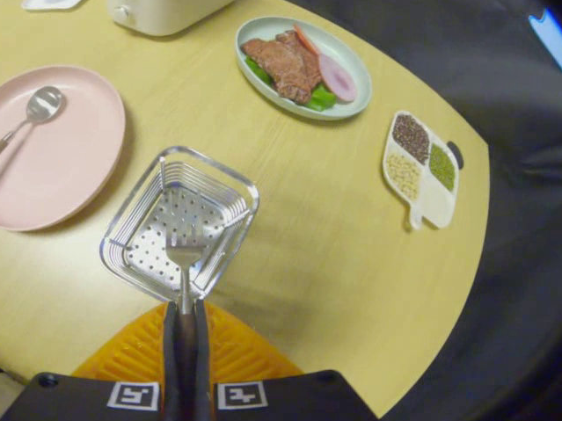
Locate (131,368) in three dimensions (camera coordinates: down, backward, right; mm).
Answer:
(64, -74, -44)

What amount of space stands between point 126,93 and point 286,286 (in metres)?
0.31

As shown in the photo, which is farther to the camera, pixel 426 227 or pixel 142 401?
pixel 426 227

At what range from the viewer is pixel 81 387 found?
5.2 centimetres

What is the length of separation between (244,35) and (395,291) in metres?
0.43

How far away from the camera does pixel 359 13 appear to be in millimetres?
456

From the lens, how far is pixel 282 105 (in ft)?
1.02

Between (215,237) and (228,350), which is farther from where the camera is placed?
(215,237)

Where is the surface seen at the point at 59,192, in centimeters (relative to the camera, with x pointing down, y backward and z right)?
(-1.9, -22.2, -21.5)

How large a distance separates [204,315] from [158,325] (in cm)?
2.2

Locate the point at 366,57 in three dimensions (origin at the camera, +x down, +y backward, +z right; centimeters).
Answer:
(-29.8, -43.3, 17.7)

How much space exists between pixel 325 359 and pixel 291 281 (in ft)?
0.41

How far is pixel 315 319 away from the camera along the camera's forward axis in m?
0.30

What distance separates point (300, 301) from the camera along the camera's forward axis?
0.980ft

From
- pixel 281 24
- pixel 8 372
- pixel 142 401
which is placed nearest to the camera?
pixel 142 401

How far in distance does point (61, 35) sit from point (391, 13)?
0.61 meters

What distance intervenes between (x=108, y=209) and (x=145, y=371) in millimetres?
222

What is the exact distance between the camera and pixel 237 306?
0.27m

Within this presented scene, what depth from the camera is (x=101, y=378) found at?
0.06 meters

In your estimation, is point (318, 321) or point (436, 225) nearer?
point (318, 321)

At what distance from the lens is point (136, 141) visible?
0.884ft

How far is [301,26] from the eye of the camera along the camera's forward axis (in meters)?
0.37

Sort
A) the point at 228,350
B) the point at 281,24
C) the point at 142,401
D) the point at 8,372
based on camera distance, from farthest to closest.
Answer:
the point at 281,24, the point at 8,372, the point at 228,350, the point at 142,401
